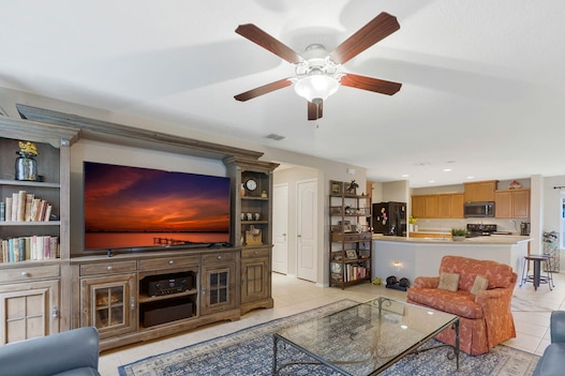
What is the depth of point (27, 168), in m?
2.416
